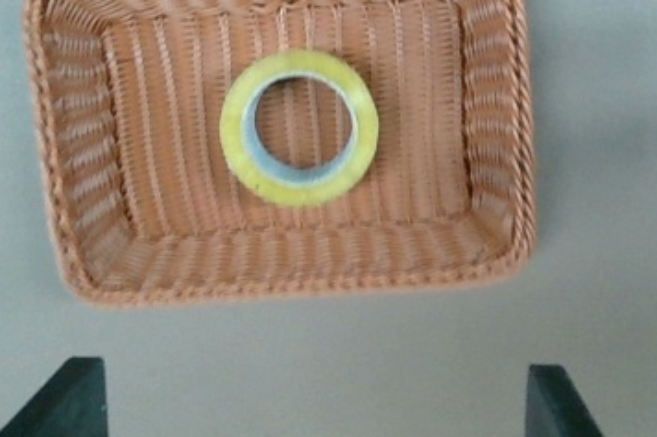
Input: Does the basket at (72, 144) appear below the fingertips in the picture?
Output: no
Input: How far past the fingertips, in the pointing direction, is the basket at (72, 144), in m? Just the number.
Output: 0.357
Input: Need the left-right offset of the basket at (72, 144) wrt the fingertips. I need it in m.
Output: left: 0.202
